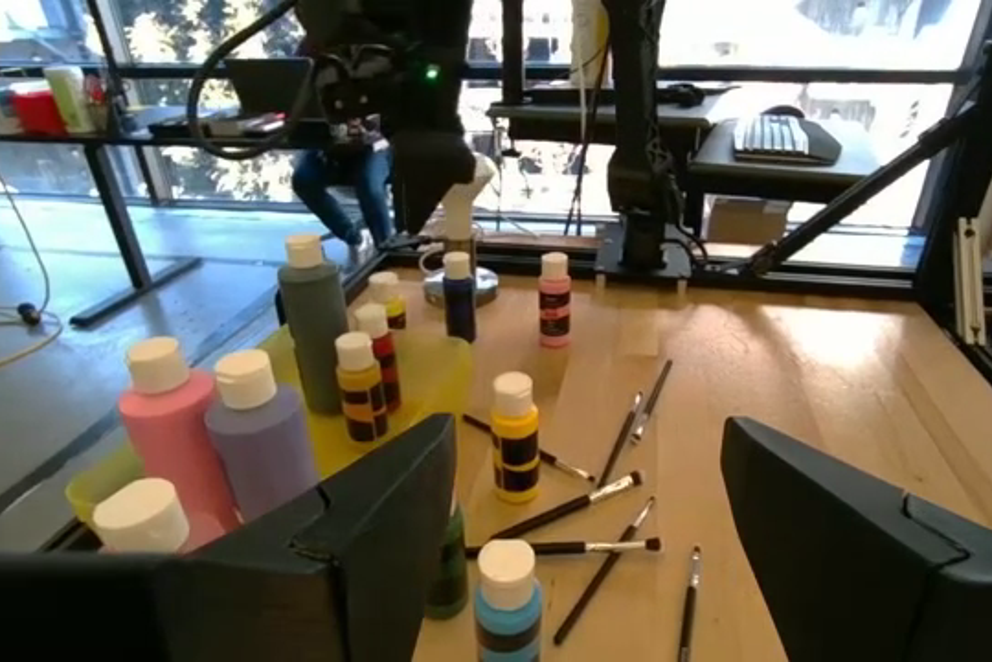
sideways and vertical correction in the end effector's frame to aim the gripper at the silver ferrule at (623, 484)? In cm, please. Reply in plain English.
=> The sideways and vertical offset from the gripper's axis to the silver ferrule at (623, 484) is 5.9 cm to the right and 20.9 cm down.
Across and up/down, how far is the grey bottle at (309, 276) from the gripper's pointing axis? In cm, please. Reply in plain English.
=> The sideways and vertical offset from the gripper's axis to the grey bottle at (309, 276) is 19.3 cm to the left and 6.4 cm down.
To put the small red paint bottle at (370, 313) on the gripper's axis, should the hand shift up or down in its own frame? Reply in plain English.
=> In the gripper's own frame, pointing straight at the small red paint bottle at (370, 313) requires the gripper to move down.
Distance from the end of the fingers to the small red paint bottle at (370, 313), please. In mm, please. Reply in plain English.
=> The straight-line distance between the gripper tips and the small red paint bottle at (370, 313) is 425 mm.
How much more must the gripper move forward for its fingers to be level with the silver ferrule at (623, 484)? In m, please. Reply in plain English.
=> In the gripper's forward direction, the gap from the tips to the silver ferrule at (623, 484) measures 0.298 m.
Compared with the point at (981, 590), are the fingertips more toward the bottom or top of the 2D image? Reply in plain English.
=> The fingertips are closer to the top edge than the point at (981, 590).
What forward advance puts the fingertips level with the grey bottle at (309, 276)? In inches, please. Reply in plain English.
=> The forward distance from the fingertips along the gripper's pointing direction to the grey bottle at (309, 276) is 14.7 in.
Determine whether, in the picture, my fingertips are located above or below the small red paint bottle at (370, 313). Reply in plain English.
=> The fingertips appear below the small red paint bottle at (370, 313) in the picture.
